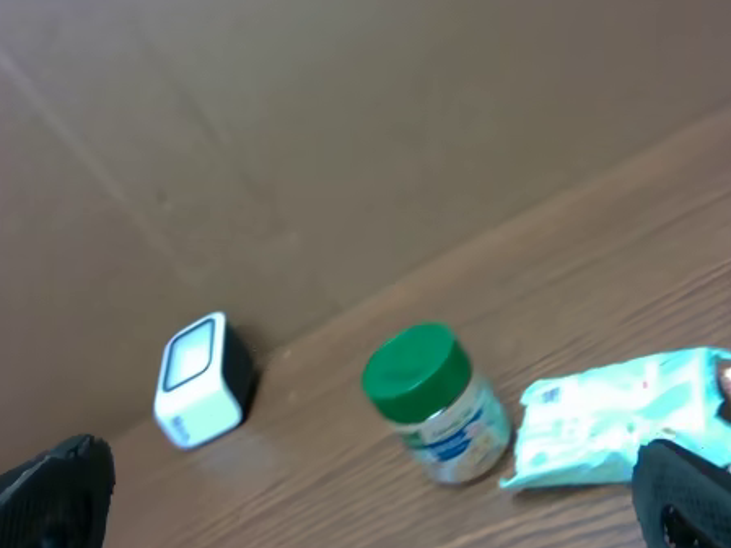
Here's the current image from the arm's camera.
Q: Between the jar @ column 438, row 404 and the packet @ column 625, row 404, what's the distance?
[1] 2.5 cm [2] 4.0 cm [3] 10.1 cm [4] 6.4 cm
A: 3
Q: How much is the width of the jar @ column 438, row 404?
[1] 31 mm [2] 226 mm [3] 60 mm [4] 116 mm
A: 3
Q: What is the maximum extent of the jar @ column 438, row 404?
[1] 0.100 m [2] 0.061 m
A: 1
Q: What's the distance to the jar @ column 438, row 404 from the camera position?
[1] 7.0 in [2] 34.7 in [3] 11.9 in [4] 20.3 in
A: 3
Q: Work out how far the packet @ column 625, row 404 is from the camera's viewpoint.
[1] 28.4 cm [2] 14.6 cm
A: 1
